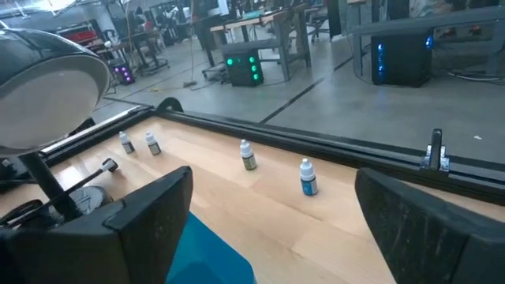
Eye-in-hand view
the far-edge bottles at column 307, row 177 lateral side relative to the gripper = Right
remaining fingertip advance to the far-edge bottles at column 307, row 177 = 0.18m
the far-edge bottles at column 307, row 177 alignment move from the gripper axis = 0.06m to the right / 0.09m down
